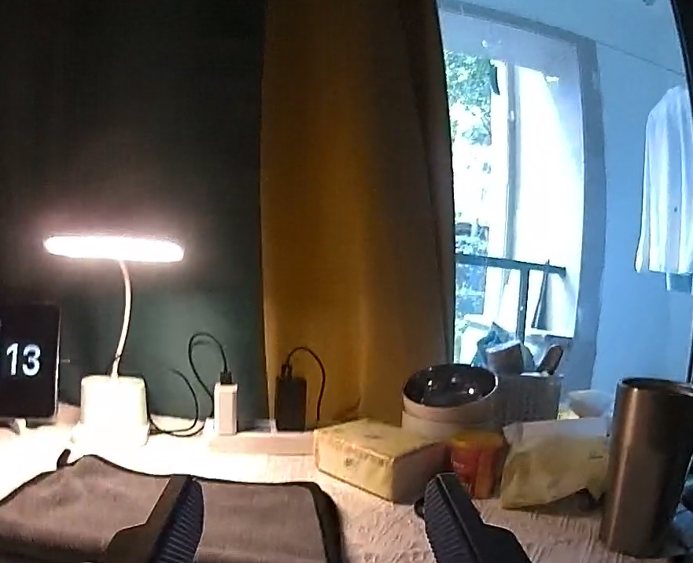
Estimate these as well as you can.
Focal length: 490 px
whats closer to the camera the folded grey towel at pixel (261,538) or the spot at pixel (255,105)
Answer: the folded grey towel at pixel (261,538)
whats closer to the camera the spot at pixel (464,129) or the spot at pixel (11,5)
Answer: the spot at pixel (11,5)
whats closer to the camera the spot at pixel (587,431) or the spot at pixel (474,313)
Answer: the spot at pixel (587,431)
